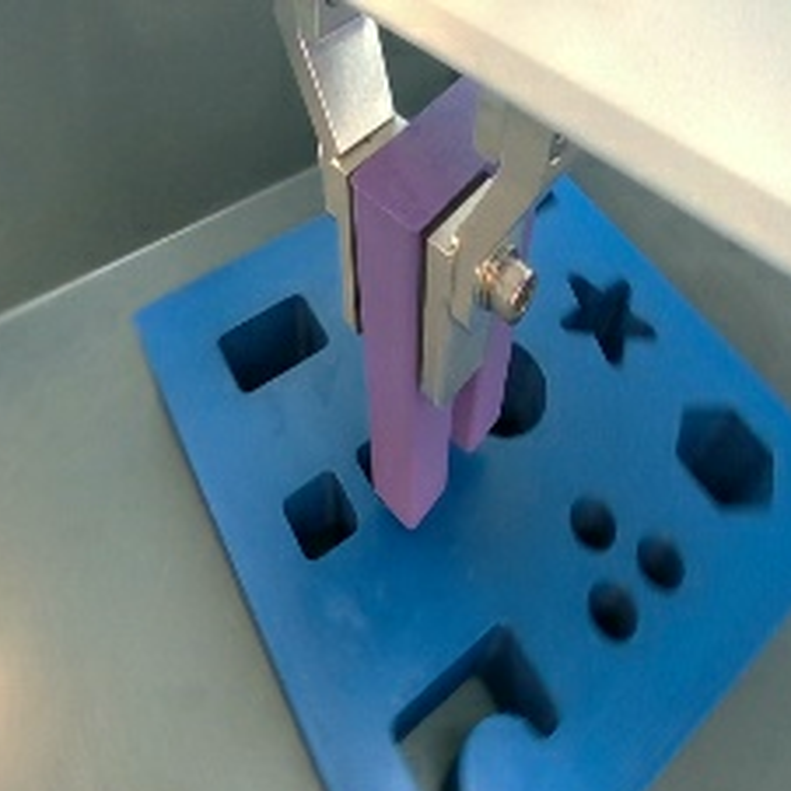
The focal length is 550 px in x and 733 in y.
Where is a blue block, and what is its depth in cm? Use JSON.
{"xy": [645, 516], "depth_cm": 21.4}
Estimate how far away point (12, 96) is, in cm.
25.8
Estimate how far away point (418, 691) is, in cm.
18.1
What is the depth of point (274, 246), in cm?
26.4
